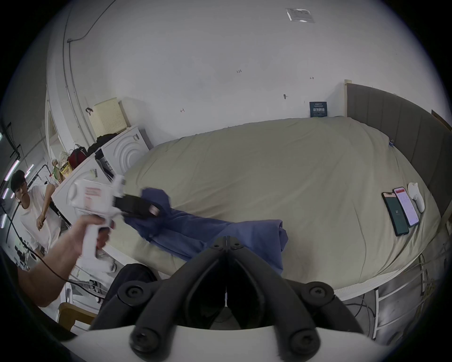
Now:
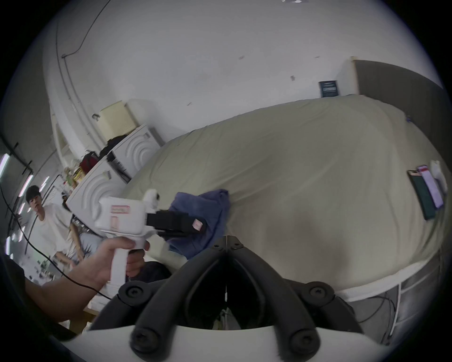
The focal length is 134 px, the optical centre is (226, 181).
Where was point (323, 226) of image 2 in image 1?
[297, 237]
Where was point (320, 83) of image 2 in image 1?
[310, 103]
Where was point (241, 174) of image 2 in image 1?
[227, 186]
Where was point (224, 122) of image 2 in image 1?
[214, 133]
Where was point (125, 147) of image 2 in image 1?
[114, 147]
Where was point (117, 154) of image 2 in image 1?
[105, 153]
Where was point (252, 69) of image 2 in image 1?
[247, 84]
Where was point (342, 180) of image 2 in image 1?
[318, 198]
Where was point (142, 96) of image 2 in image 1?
[137, 96]
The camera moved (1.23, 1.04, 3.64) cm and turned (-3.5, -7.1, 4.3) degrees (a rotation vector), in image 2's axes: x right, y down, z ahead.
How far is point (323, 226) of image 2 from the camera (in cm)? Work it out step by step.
Same point in image 1: (297, 237)
Lens distortion: too large to triangulate
Depth ≈ 21.5 cm
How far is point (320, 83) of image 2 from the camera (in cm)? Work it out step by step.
Same point in image 1: (310, 103)
Lens distortion: too large to triangulate
Depth ≈ 72.6 cm
